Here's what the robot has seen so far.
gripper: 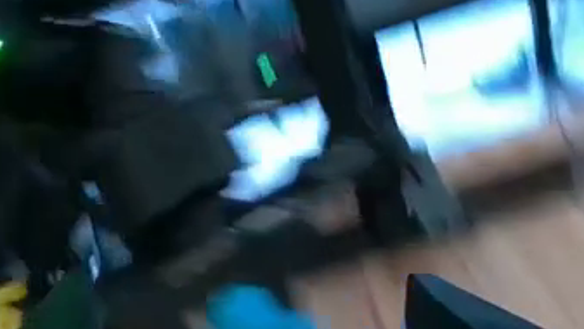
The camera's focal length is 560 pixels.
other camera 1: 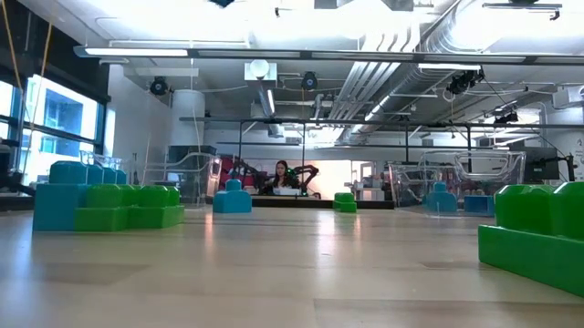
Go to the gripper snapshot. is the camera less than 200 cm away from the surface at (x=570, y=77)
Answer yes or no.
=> No
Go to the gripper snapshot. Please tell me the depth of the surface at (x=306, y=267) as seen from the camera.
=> Roughly 65.1 cm
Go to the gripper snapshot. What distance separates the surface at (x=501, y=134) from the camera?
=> Roughly 76.7 cm
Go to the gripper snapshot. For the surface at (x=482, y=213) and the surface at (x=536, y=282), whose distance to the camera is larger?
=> The surface at (x=482, y=213)
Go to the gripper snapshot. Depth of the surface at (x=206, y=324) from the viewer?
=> Roughly 22.0 cm
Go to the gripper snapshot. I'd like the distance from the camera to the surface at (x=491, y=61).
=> Roughly 265.0 cm
